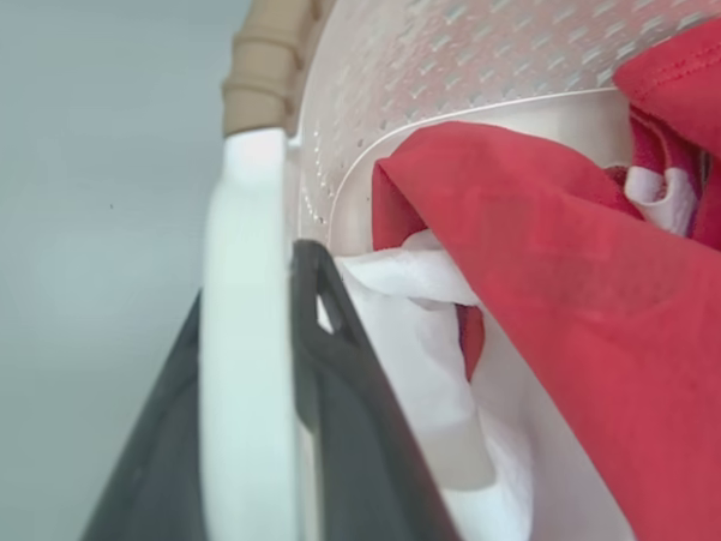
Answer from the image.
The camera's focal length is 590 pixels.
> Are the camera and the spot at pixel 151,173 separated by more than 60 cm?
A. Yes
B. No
B.
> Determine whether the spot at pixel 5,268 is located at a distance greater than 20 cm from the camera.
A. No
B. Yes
B.
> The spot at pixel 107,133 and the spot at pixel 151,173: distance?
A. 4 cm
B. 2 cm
A.
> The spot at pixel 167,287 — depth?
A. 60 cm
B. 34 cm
B.
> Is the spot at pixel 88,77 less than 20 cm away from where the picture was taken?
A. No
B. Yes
A.
